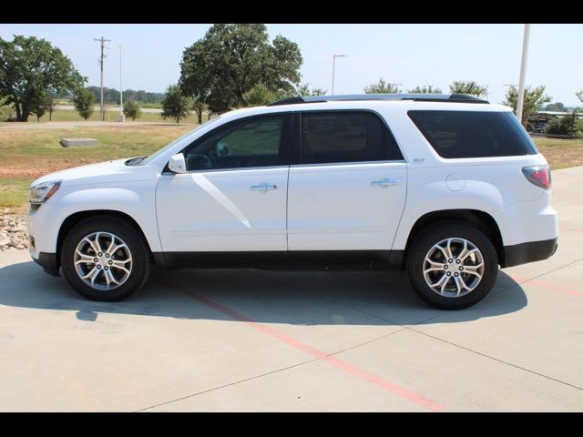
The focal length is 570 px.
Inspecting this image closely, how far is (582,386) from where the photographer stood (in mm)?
3637

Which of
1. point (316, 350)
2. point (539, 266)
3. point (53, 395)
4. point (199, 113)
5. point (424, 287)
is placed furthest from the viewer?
point (199, 113)

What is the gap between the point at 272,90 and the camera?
5425 centimetres

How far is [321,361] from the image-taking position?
4000 millimetres

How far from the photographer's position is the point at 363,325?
4.71m

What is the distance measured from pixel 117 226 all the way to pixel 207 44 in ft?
176

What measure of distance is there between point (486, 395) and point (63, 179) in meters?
3.90

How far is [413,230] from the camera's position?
5.00 m

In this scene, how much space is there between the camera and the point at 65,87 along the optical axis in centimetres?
5859

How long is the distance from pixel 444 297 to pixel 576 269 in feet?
7.45

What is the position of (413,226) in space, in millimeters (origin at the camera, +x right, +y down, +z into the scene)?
(1046, 67, 4938)

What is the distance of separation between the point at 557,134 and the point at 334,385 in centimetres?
4348

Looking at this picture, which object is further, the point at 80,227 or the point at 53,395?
the point at 80,227

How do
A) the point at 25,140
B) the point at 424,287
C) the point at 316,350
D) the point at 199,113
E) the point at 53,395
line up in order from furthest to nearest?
the point at 199,113 → the point at 25,140 → the point at 424,287 → the point at 316,350 → the point at 53,395

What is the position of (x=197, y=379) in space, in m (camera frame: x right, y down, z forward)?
(-0.61, 1.04, 3.72)

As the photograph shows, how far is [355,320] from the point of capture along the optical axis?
15.8ft

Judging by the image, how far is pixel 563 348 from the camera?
4.25 metres

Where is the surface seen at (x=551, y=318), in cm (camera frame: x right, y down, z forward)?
(221, 85, 488)

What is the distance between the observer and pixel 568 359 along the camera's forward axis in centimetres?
406

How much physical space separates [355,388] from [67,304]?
284 centimetres

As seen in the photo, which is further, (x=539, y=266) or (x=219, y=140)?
(x=539, y=266)

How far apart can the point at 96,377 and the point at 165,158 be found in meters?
2.08

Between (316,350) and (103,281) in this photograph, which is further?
(103,281)
